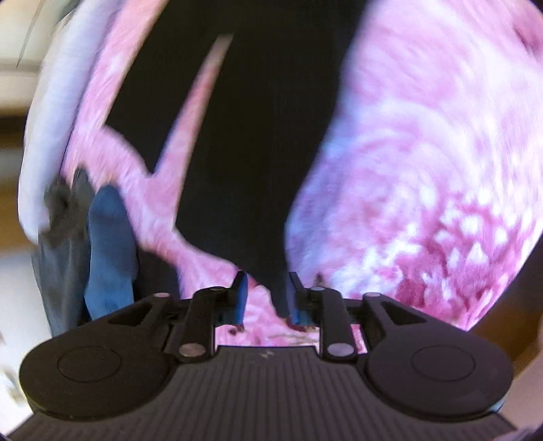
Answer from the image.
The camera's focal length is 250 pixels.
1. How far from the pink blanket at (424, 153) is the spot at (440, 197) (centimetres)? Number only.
4.4
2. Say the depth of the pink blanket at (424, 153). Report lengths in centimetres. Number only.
19.6
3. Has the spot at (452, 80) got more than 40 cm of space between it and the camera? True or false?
False
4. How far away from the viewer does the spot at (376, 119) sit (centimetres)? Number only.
21.3
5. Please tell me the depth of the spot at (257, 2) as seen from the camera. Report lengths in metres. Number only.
0.247
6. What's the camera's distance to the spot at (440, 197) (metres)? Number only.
0.194
